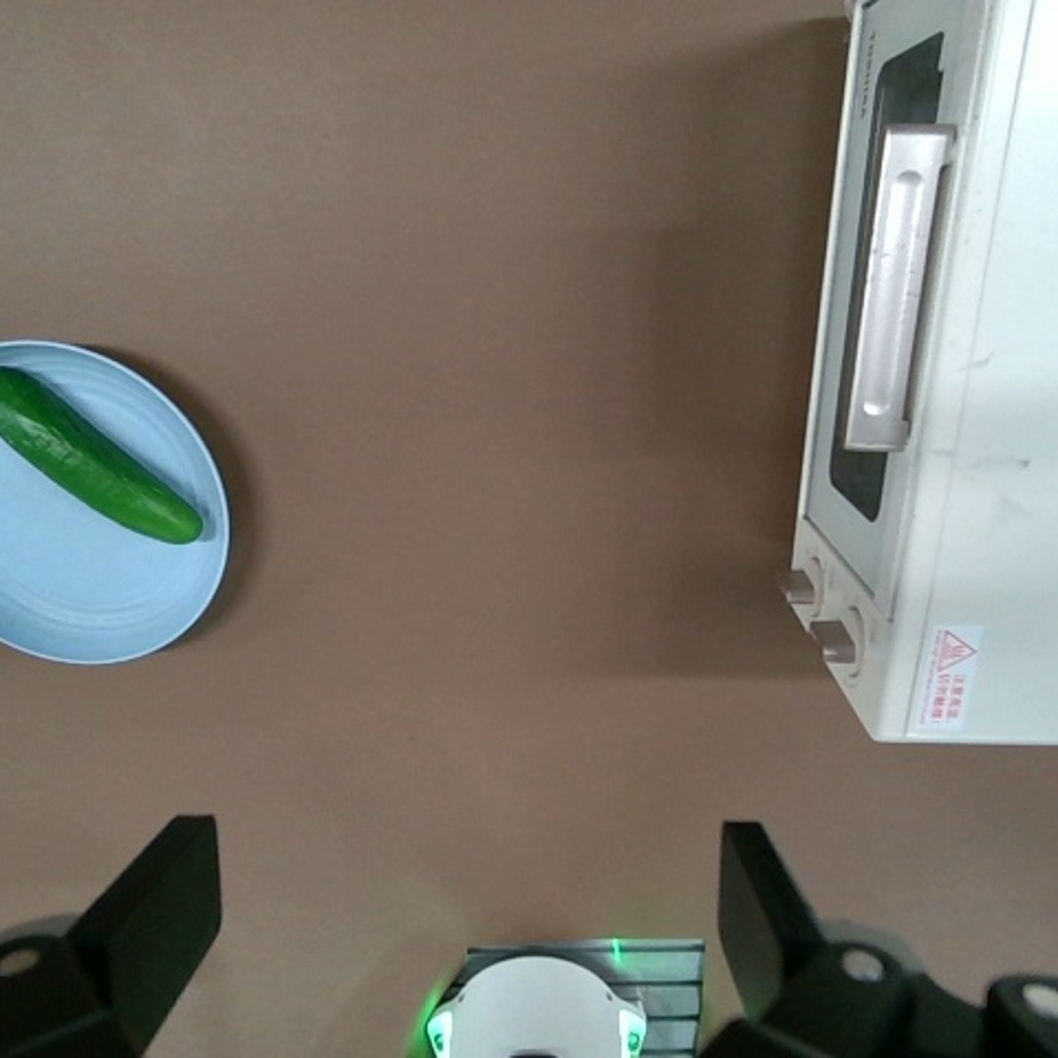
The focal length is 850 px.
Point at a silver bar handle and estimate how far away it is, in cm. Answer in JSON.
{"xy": [913, 148], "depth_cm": 33.7}
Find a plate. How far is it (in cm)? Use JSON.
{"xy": [51, 578], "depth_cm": 59.7}
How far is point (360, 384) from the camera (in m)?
0.558
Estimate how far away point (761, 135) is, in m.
0.505
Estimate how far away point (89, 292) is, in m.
0.539
